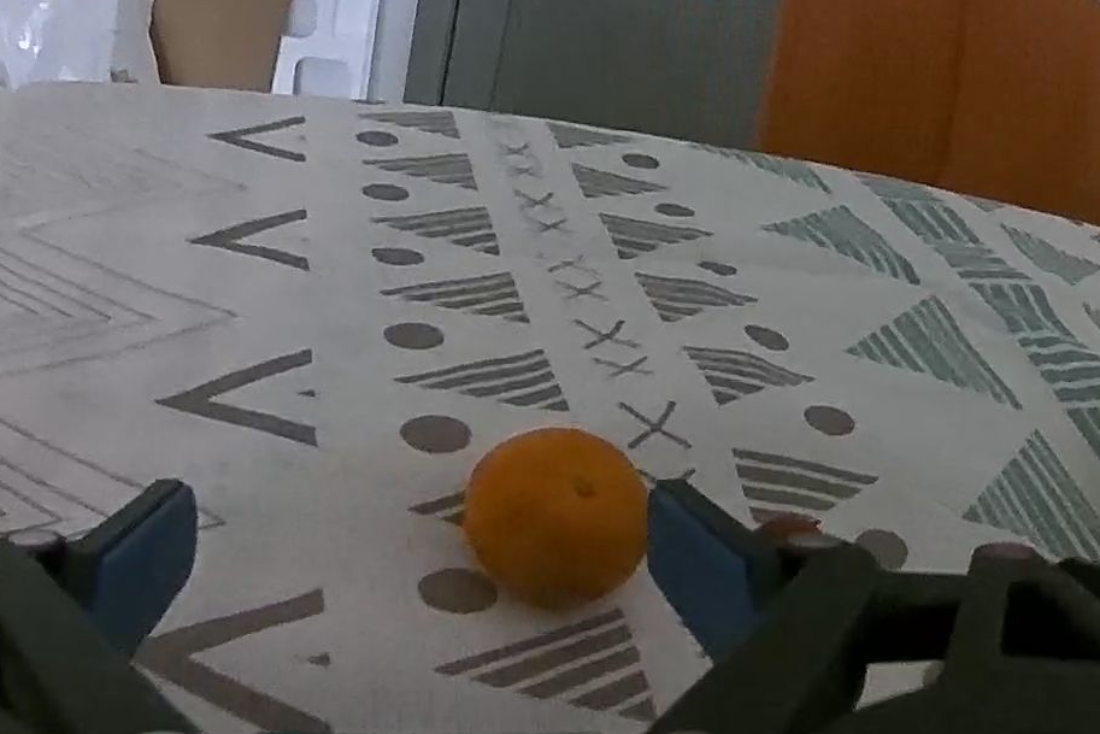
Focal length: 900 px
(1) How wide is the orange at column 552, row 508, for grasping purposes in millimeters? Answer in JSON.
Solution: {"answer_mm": 41}
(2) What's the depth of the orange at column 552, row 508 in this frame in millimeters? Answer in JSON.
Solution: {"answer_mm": 186}
